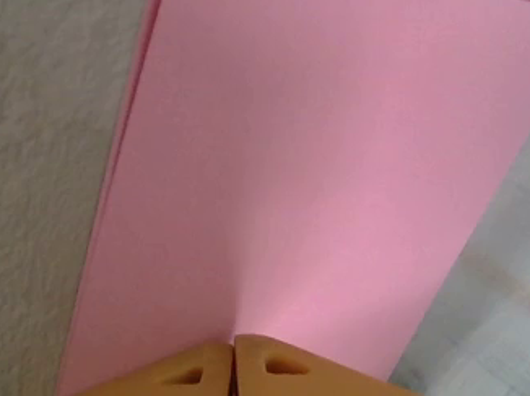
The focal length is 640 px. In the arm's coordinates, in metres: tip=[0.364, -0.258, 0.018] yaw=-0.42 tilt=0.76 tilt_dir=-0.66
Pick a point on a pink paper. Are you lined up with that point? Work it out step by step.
Pink paper: pixel (332, 111)
Where the gripper would land if lowered straight down: (223, 358)
Error right in the picture: about 0.014 m
Error up in the picture: about 0.039 m
Picture right, in the arm's axes = (cos(yaw), sin(yaw)) = (cos(-0.42), sin(-0.42)) = (0.913, -0.408)
Picture up, in the arm's axes = (-sin(yaw), cos(yaw)) = (0.408, 0.913)
Move = error right * picture right + error up * picture up = 0.014 * (0.913, -0.408) + 0.039 * (0.408, 0.913) = (0.029, 0.030) m
Target = tip + move = (0.364, -0.258) + (0.029, 0.030) = (0.393, -0.228) m
Distance to move = sqrt(0.029^2 + 0.030^2) = 0.042 m
Lined up (within 0.02 m)? 0.042 >= 0.02, so no
